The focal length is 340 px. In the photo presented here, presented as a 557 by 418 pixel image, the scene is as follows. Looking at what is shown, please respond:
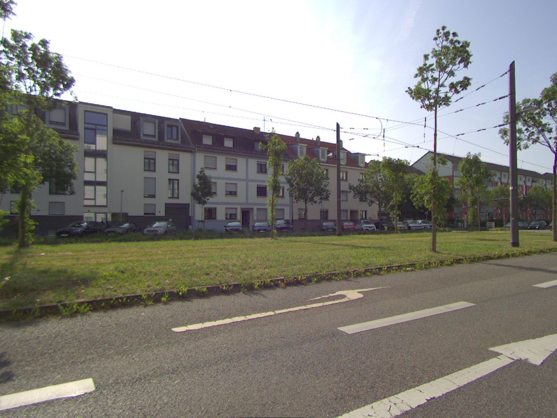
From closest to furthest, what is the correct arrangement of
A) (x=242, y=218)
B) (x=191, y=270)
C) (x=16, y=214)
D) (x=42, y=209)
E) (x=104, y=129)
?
(x=191, y=270) < (x=16, y=214) < (x=42, y=209) < (x=104, y=129) < (x=242, y=218)

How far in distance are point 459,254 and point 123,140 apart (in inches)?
1342

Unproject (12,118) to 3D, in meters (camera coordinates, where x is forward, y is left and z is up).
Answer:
(5.45, 4.26, 1.39)

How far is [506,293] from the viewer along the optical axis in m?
6.73

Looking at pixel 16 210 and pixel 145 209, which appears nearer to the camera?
pixel 16 210

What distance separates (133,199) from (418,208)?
54222mm

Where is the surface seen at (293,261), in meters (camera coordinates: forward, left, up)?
(9.23, -0.40, -1.36)

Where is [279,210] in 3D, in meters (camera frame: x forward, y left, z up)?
(48.12, -0.04, -0.15)

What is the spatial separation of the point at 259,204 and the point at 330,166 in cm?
1420

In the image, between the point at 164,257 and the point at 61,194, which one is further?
the point at 61,194

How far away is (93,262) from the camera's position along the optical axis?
8.57m

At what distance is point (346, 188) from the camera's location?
183ft

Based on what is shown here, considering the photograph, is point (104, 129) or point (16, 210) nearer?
point (16, 210)

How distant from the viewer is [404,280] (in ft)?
25.3

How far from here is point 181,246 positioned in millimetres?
14473

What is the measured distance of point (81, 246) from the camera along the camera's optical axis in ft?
45.9

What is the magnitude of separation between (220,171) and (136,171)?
9964 mm

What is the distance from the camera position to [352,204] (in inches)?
2224

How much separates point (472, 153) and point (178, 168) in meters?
32.6

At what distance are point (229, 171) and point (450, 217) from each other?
5677 centimetres

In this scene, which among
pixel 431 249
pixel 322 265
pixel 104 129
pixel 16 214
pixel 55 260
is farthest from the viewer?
pixel 104 129

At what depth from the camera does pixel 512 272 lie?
9225 mm

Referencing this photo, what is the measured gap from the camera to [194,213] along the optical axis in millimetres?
40790
